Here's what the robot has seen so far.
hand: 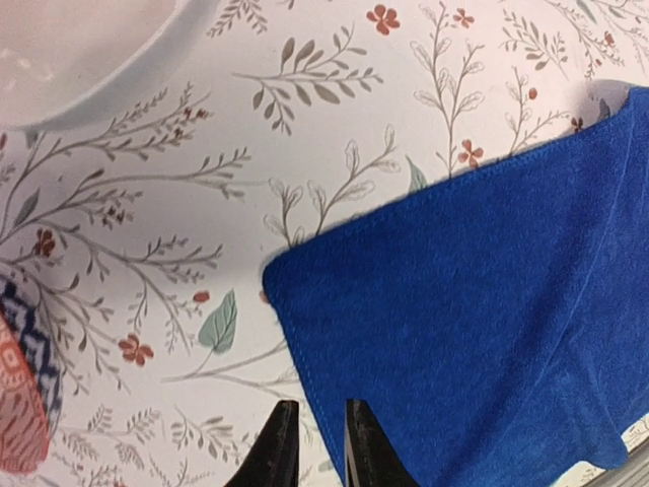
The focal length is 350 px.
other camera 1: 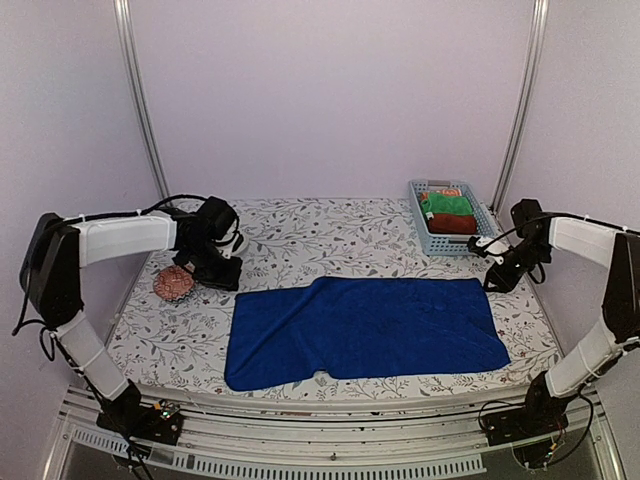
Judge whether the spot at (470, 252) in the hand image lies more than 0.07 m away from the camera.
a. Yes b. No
a
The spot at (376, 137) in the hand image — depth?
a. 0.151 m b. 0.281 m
a
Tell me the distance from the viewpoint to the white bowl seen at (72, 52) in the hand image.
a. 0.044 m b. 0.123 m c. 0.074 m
b
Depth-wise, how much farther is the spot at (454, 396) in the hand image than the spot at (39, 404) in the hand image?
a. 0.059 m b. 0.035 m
a
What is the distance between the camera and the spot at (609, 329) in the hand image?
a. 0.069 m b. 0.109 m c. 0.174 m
c
